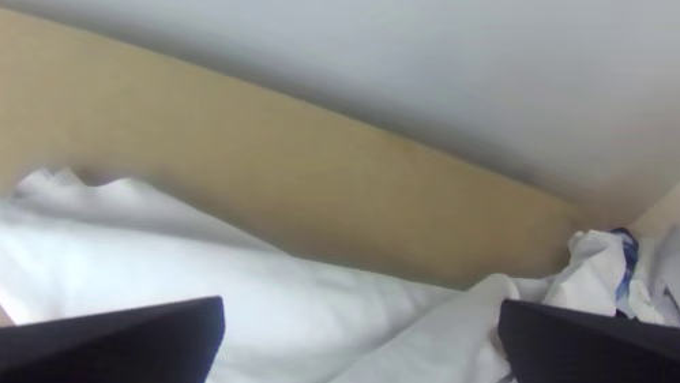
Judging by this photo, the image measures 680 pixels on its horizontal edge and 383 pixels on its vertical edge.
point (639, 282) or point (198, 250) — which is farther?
point (639, 282)

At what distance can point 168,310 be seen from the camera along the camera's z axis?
0.082m

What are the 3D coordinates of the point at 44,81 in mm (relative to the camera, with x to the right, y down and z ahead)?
(-241, -89, 321)

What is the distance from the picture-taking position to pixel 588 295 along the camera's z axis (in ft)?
1.380

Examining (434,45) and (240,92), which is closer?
(240,92)

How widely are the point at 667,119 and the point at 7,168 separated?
1.049 meters

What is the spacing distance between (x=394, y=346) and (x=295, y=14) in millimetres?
461

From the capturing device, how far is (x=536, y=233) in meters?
0.546

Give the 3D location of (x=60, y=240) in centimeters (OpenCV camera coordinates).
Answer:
(-15.1, 2.6, 22.1)

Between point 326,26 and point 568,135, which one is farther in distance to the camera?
point 568,135

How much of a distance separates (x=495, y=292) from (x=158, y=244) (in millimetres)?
270

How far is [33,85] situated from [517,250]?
0.507 meters

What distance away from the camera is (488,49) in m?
0.647

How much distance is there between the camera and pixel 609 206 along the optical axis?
1.001 metres

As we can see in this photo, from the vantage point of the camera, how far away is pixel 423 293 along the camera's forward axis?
34.0 centimetres

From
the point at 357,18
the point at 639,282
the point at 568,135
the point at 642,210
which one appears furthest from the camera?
the point at 642,210

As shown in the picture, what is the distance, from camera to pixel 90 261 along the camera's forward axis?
226 millimetres

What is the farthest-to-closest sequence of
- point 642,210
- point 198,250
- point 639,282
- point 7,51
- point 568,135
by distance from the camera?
1. point 642,210
2. point 568,135
3. point 639,282
4. point 7,51
5. point 198,250

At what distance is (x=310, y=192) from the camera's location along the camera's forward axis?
1.298 ft

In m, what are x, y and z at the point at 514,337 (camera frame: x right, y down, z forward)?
(0.039, 0.033, 0.097)

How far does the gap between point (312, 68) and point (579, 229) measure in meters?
0.455

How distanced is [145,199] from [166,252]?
51 mm

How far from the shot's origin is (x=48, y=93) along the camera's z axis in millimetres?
316
